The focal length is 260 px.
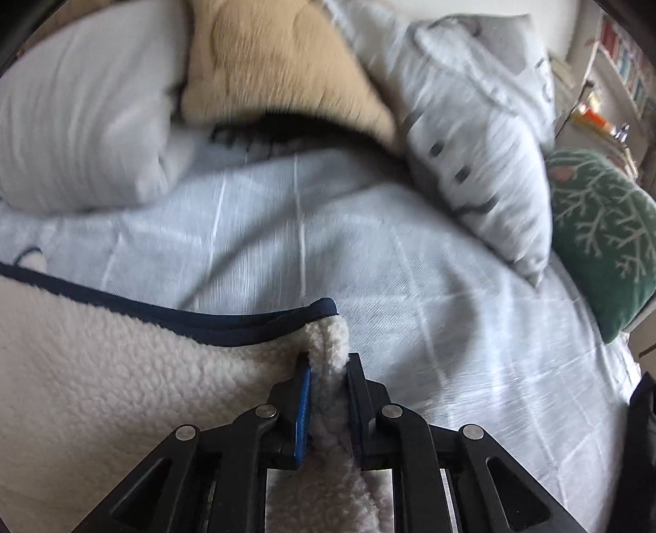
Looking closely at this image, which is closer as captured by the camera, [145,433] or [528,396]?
[145,433]

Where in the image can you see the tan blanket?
(277, 66)

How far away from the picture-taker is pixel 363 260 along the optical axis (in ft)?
0.54

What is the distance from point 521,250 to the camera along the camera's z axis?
7.50 inches

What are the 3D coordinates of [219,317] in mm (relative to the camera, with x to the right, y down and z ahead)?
(-52, 24, 118)

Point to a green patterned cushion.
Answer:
(607, 233)

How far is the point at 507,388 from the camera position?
11.4cm

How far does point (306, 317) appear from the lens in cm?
11.8

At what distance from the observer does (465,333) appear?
13.2cm

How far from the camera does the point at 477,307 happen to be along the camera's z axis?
0.15 metres

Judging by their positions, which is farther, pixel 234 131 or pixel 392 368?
pixel 234 131

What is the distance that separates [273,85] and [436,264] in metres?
0.15

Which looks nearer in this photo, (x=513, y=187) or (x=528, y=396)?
(x=528, y=396)

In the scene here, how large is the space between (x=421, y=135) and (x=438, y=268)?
0.368 feet

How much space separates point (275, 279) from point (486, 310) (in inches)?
5.34

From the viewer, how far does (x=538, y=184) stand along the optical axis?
7.20 inches

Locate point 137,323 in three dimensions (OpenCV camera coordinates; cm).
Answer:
(-9.8, 2.6, 10.7)

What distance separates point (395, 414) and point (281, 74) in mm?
168

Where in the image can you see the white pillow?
(71, 113)

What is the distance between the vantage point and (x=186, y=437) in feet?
0.18

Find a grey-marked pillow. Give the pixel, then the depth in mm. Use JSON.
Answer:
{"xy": [478, 143], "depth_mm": 174}
